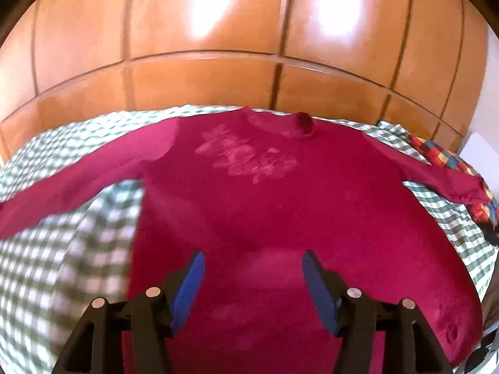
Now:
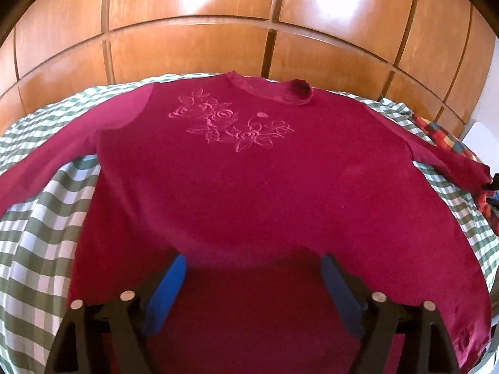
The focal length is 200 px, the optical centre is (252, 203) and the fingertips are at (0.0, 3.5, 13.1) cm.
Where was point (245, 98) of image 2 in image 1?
[259, 134]
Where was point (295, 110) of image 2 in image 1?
[300, 144]
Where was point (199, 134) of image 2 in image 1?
[224, 168]
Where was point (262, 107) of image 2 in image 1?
[273, 142]
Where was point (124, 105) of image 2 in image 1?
[156, 138]
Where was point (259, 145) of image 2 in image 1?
[272, 177]
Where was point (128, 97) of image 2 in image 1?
[158, 130]
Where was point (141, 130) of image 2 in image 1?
[176, 163]
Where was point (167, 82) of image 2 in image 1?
[190, 116]
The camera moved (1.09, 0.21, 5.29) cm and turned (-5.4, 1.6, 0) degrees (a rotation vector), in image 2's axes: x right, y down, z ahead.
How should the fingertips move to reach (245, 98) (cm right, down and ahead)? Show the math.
In image 1: (259, 134)
Lens distortion: too large to triangulate
Estimated depth ≈ 23.4 cm
Right of the camera ≈ -0.8 cm
Down from the camera ≈ -13.7 cm
From the fingertips = (right, down, depth) - fingertips = (-0.8, -13.7, 23.4) - (0.0, 3.5, 13.1) = (-0.8, -17.2, 10.3) cm
Between the fingers? no
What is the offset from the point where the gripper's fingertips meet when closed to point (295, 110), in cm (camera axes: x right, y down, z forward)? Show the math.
In image 1: (300, 144)
Lens distortion: too large to triangulate
Estimated depth ≈ 23.5 cm
Right of the camera ≈ 5.6 cm
Down from the camera ≈ -12.1 cm
From the fingertips = (right, down, depth) - fingertips = (5.6, -12.1, 23.5) - (0.0, 3.5, 13.1) = (5.6, -15.6, 10.4) cm
Between the fingers? no
